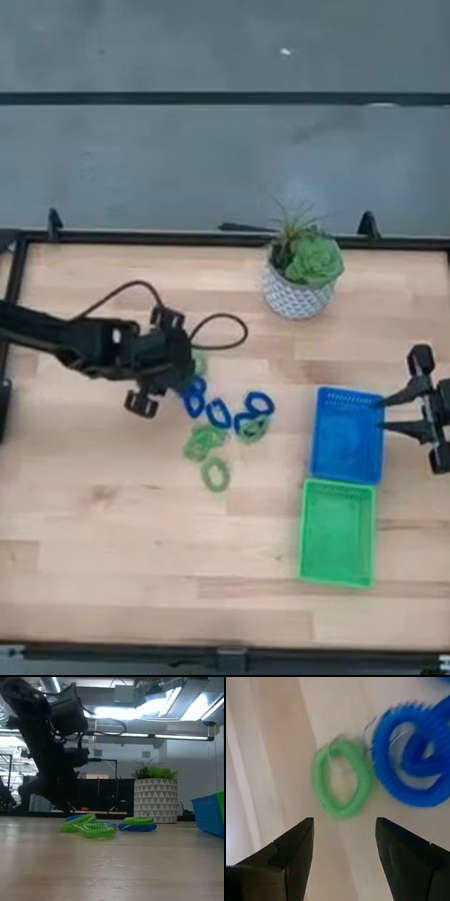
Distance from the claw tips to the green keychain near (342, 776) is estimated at 5 cm.
